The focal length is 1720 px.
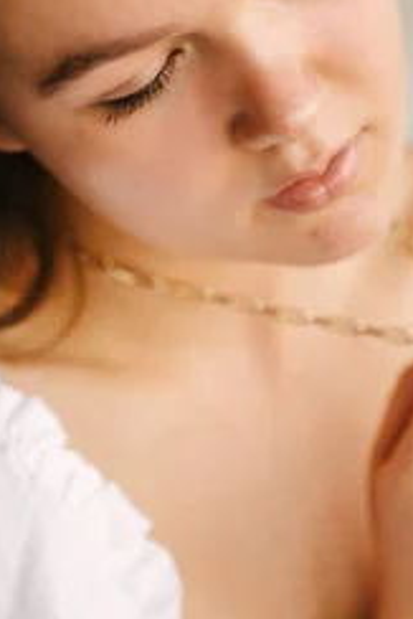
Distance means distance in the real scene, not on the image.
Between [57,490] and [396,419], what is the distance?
0.17 metres

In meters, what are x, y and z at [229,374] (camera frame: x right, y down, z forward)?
(0.01, 0.04, 0.97)

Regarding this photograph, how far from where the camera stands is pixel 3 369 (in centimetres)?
90

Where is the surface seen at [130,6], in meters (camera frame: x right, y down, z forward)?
(-0.03, -0.13, 0.71)

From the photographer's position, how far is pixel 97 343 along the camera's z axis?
0.95 metres

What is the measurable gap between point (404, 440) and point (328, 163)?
0.15 meters

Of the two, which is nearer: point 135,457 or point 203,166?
point 203,166

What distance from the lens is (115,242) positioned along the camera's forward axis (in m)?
0.96

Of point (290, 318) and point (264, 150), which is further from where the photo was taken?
point (290, 318)

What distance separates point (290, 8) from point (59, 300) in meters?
0.26

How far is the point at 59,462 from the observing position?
878 mm

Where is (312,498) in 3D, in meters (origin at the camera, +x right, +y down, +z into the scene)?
(0.06, 0.11, 0.97)

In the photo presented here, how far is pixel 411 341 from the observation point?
3.19ft

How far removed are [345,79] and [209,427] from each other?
0.26 meters

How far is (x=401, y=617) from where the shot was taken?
866 mm

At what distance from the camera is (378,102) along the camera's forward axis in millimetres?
795

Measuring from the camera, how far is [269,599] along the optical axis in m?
0.95

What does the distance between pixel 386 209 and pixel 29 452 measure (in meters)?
0.22

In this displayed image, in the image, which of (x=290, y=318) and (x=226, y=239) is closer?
(x=226, y=239)

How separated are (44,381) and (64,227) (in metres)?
0.10

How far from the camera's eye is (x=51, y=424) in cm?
88
